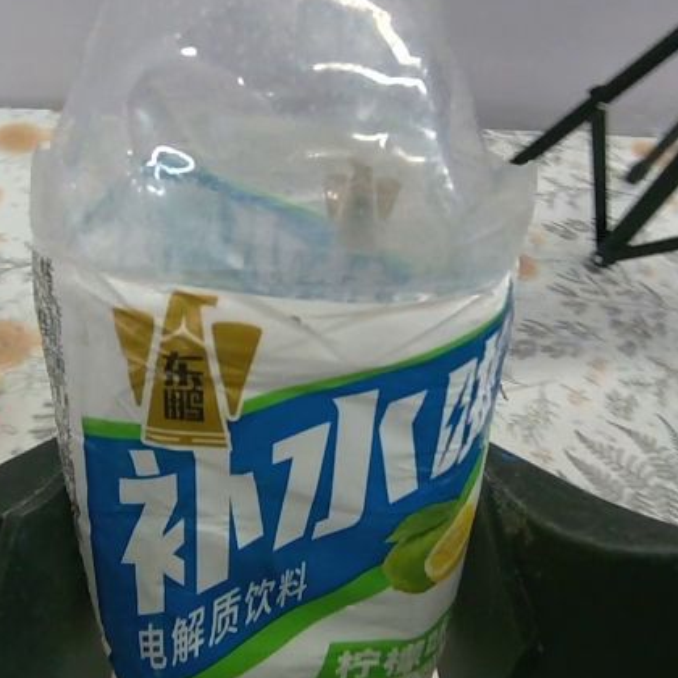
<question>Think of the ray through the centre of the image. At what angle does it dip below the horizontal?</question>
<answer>53 degrees</answer>
